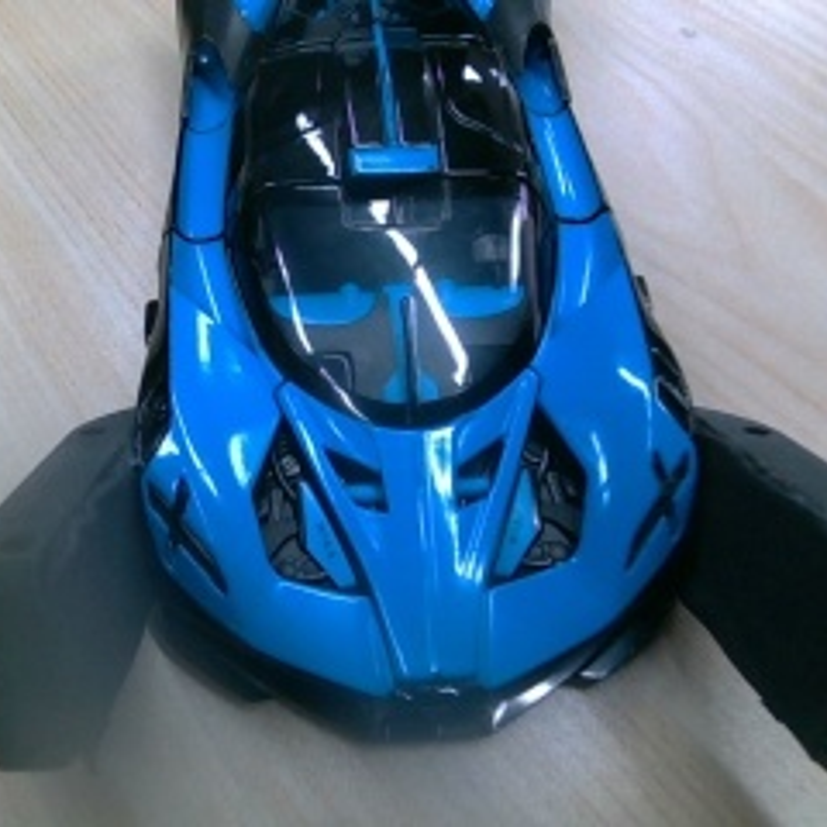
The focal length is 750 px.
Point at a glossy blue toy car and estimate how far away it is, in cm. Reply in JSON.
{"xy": [415, 442], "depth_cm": 7.7}
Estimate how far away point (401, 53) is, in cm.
9.3
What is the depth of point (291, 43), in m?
0.10
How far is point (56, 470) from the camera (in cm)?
7.6
